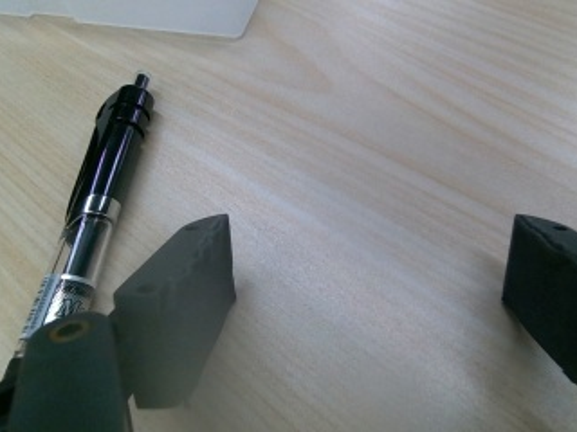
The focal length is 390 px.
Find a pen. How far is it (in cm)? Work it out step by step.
Pixel: (65, 292)
Endpoints: (67, 211), (113, 226)
Apparent size = sqrt((113 - 67)**2 + (226 - 211)**2) = 48 px
Physical size ~ 1.3 cm
Distance from the camera = focal length * physical size / apparent size = 390 * 1.3 / 48 = 10.6 cm
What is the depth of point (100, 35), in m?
0.159
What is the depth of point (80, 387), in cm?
4.7
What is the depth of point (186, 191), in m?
0.121
